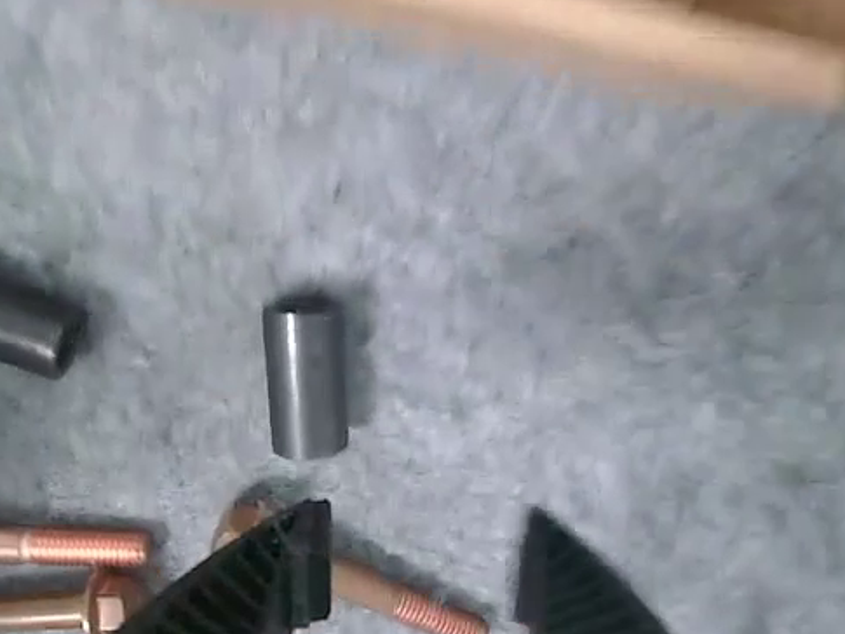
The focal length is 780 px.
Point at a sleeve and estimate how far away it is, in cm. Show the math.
Location: (305, 377)
Opposite edges: (303, 291), (308, 458)
Apparent span = √((308 - 303)² + (458 - 291)²) = 167 px
True span ≈ 3.9 cm
Depth = focal length × true span / apparent span = 780 × 3.9 / 167 = 18.2 cm
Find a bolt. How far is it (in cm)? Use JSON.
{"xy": [406, 610], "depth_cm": 19.9}
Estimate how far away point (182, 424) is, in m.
0.19
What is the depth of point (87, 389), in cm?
18.8
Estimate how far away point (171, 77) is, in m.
0.17
